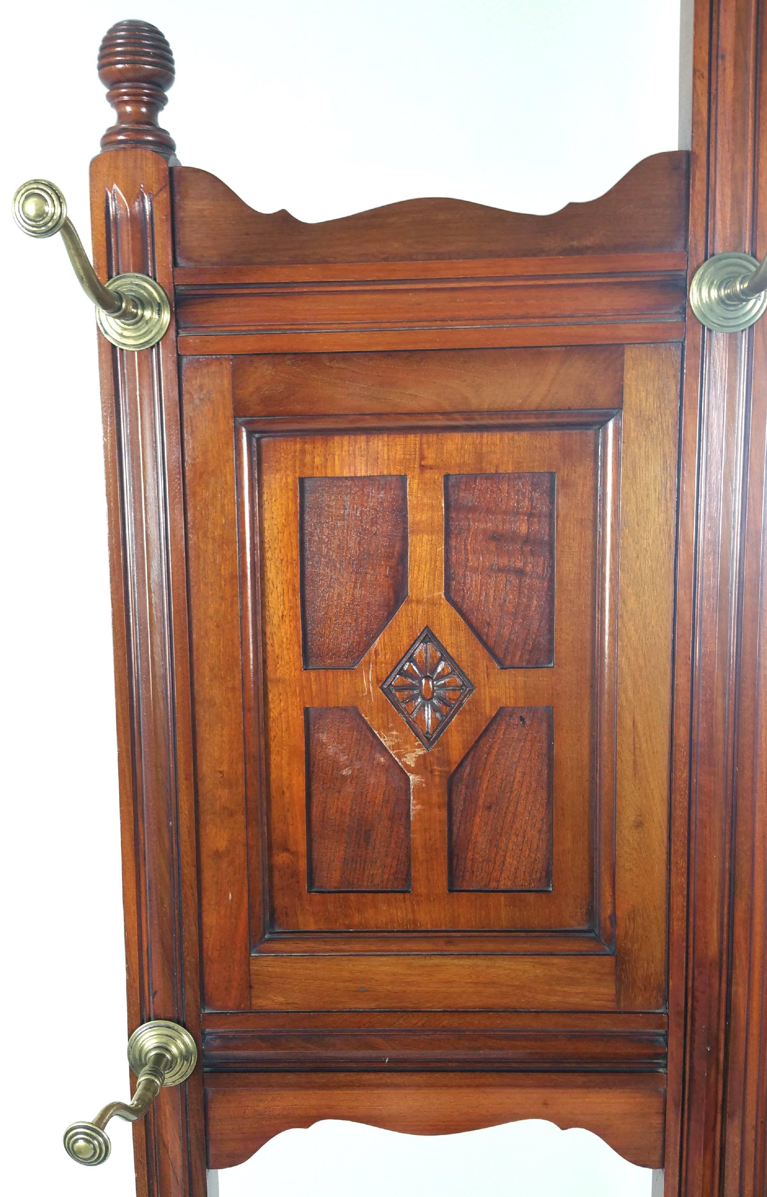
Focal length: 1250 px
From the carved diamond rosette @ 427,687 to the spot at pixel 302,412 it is 204 millimeters.
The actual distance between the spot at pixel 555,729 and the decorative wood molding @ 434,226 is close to 345 millimeters.
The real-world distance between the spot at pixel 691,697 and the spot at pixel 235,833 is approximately 322 millimeters.
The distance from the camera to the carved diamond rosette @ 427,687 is 851 millimeters.
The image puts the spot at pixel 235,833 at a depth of 857 millimeters.
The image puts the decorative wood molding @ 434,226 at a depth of 817 millimeters.
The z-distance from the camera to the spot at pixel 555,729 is 852 millimeters.
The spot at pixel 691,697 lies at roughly 834 millimeters from the camera.
